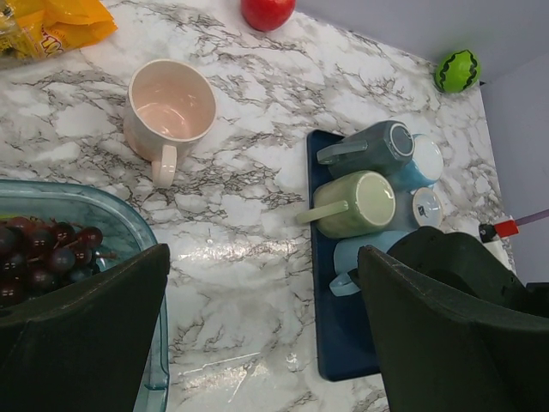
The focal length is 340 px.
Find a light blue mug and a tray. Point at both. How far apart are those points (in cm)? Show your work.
Light blue mug: pixel (422, 172), depth ≈ 50.0 cm
Tray: pixel (347, 356), depth ≈ 47.4 cm
Gap across the image ≈ 28.9 cm
Depth gap = 50.0 − 47.4 = 2.6 cm
Distance = √(gap across the image² + depth gap²) = √(28.9² + 2.6²) = 29.0 cm
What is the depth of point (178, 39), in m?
0.445
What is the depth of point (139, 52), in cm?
41.5
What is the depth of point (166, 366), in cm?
28.9
